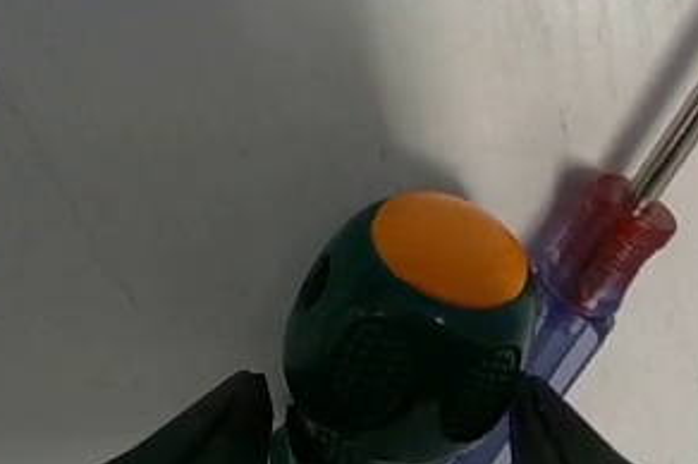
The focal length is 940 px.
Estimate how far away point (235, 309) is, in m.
0.15
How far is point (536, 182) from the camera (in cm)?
14.5
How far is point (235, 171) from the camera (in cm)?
13.6
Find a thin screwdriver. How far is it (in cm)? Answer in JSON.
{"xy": [625, 223], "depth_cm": 14.3}
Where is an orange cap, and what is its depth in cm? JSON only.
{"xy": [438, 242], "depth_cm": 12.5}
